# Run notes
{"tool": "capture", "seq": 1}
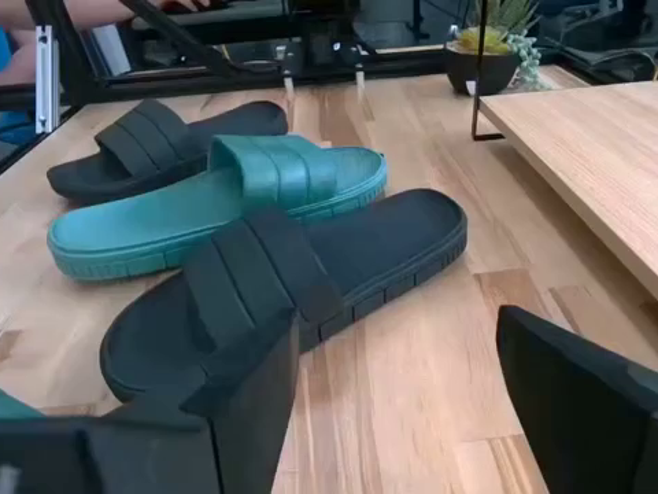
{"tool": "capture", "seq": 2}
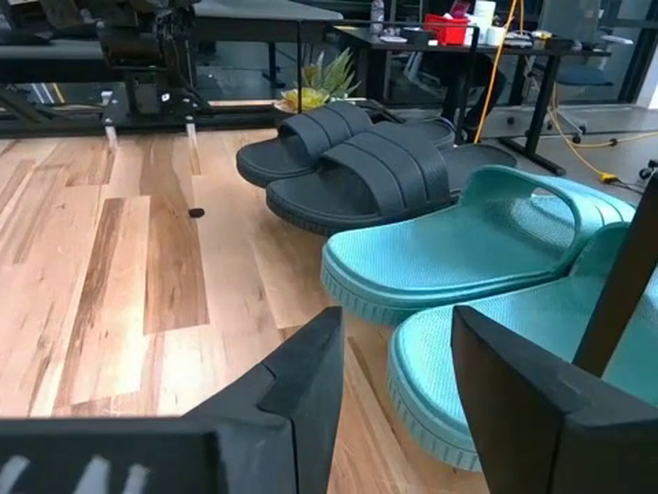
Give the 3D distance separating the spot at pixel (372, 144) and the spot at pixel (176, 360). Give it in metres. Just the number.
0.221

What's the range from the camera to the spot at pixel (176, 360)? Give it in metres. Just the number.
0.290

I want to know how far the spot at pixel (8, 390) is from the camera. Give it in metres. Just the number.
0.267

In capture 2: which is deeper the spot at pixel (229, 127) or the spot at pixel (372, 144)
spot at pixel (229, 127)

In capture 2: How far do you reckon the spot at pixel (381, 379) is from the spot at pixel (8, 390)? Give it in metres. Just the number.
0.218

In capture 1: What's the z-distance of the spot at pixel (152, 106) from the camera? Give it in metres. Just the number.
0.457

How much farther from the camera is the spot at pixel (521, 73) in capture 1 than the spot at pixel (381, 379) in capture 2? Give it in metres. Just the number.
0.290

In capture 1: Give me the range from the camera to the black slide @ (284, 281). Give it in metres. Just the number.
0.236

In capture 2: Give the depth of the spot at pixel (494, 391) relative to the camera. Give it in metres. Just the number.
0.078

